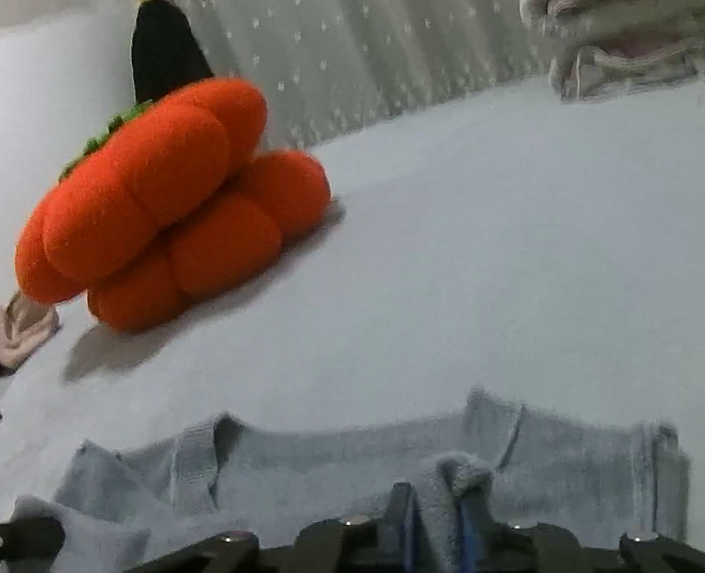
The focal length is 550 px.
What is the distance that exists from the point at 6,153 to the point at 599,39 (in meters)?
1.92

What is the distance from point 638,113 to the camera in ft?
1.93

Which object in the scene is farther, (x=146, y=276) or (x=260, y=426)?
(x=146, y=276)

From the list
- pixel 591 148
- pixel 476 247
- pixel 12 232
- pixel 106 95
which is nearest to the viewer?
pixel 476 247

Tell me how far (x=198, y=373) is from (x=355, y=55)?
6.734 feet

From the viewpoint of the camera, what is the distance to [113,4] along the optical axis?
7.057 feet

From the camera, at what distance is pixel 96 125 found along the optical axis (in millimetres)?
2042

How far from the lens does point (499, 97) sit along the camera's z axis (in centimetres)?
105.5

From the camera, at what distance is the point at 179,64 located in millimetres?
2199

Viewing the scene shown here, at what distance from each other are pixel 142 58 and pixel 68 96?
1.294ft

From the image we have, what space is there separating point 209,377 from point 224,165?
25.6 cm

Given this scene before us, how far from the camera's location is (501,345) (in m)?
0.27

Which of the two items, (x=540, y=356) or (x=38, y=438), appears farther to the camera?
(x=38, y=438)

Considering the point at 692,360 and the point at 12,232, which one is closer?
the point at 692,360

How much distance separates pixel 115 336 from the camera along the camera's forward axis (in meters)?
0.63

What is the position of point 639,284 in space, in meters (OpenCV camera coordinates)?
(0.152, -0.004, 0.266)

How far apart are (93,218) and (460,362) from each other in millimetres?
413

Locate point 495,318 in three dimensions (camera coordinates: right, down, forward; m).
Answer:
(0.080, 0.017, 0.300)

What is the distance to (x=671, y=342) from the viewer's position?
214 mm

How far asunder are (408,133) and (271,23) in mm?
1548

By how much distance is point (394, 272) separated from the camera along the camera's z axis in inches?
16.91

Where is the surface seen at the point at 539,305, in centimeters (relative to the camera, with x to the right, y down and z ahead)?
(10.3, 0.9, 29.2)

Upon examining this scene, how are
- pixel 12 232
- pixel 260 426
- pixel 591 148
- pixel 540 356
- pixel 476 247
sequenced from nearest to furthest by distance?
pixel 540 356
pixel 260 426
pixel 476 247
pixel 591 148
pixel 12 232
